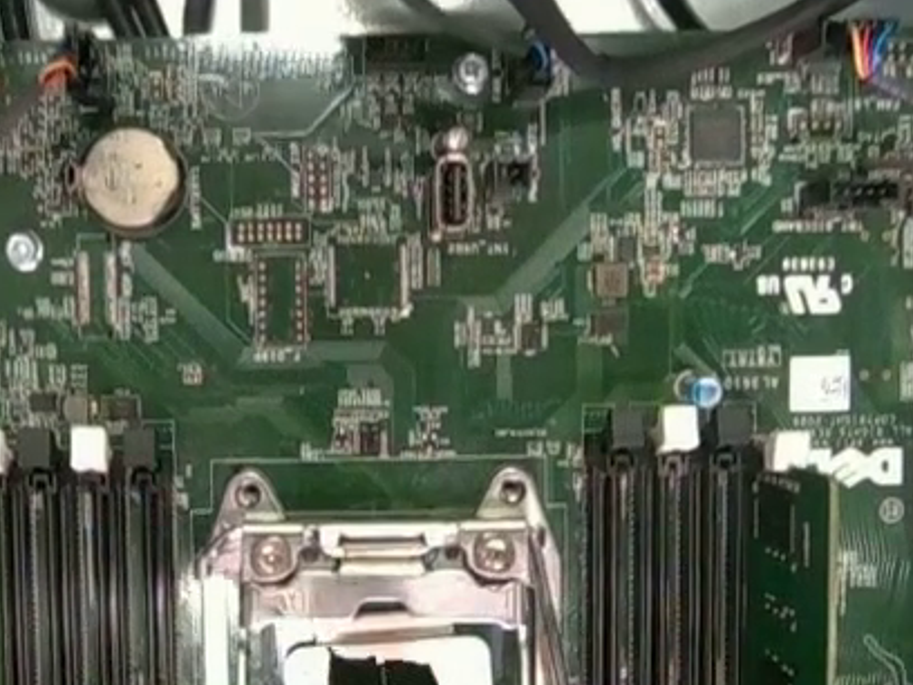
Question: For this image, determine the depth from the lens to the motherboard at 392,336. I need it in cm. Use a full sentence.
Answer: The z-distance from the camera to the motherboard at 392,336 is 19.0 cm.

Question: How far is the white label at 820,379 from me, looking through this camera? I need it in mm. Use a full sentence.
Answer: Looking through the camera, the white label at 820,379 is about 191 mm away.

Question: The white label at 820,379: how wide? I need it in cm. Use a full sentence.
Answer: The white label at 820,379 is roughly 1.3 cm across.

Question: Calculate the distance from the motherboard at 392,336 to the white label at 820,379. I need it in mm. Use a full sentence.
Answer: Between the motherboard at 392,336 and the white label at 820,379, the distance is 93 mm.

